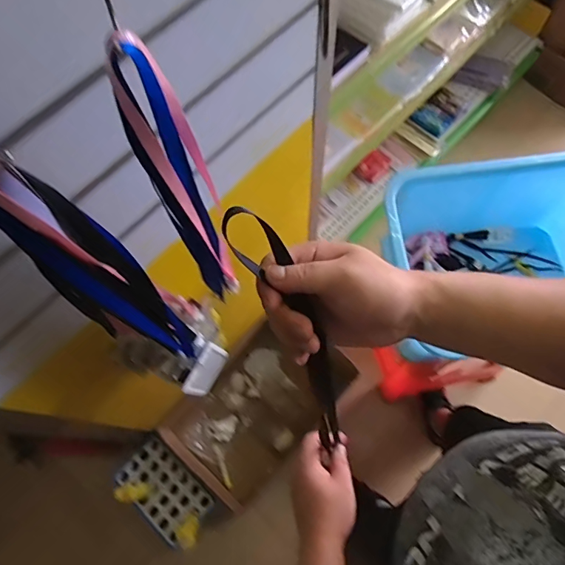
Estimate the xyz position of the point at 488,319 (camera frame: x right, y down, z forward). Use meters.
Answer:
(0.154, 0.028, 0.333)

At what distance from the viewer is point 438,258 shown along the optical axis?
984mm

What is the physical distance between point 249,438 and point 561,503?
1145 mm

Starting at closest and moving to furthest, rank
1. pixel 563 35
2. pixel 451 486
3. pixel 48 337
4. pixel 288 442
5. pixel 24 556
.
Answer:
pixel 451 486 < pixel 48 337 < pixel 288 442 < pixel 24 556 < pixel 563 35

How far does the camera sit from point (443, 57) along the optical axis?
121.5 centimetres

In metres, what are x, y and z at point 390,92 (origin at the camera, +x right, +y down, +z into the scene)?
(0.281, -0.491, 1.153)

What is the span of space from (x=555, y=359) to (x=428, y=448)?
3.656 feet

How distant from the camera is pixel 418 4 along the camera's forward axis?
0.902m

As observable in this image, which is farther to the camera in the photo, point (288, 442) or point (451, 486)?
point (288, 442)

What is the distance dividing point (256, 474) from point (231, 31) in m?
1.180

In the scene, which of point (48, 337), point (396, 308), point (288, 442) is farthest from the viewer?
point (288, 442)

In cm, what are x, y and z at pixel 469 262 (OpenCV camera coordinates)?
(42.4, -4.6, 100.8)

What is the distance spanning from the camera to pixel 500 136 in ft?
6.155

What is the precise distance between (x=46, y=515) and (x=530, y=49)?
7.954 feet

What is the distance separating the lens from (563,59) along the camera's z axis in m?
1.671

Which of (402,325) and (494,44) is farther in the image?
(494,44)

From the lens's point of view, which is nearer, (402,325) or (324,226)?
(402,325)

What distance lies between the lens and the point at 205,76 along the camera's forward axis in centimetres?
55.7

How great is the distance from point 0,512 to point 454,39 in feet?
6.564

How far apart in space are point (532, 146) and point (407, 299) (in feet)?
6.230

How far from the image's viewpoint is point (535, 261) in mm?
1028

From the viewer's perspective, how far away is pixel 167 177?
1.284 feet

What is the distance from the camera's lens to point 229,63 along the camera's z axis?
0.559 meters
